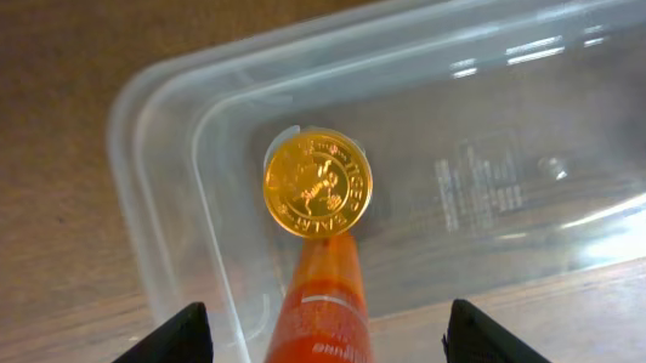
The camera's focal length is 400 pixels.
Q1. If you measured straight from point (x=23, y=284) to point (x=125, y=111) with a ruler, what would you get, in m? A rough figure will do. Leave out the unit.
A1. 0.11

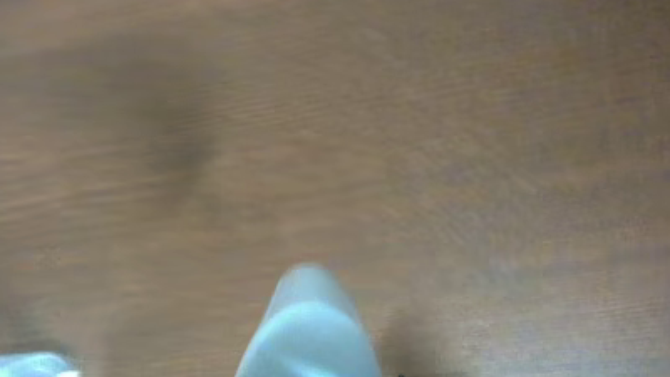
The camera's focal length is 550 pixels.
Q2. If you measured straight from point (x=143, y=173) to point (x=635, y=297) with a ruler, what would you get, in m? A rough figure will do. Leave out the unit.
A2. 0.29

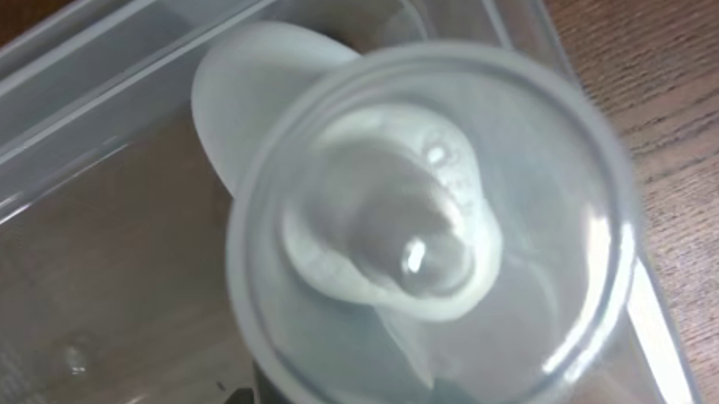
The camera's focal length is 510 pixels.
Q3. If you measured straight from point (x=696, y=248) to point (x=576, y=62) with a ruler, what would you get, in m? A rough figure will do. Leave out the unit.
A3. 0.09

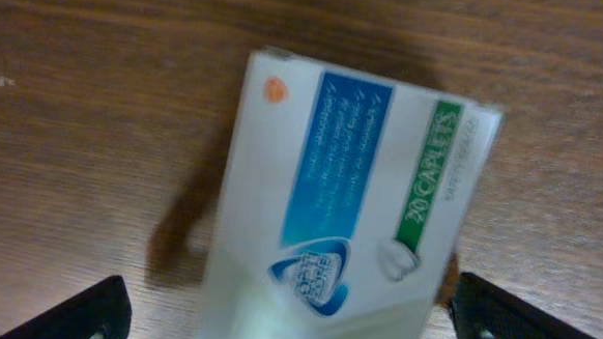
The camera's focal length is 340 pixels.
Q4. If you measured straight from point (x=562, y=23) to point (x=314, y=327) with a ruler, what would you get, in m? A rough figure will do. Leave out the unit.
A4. 0.10

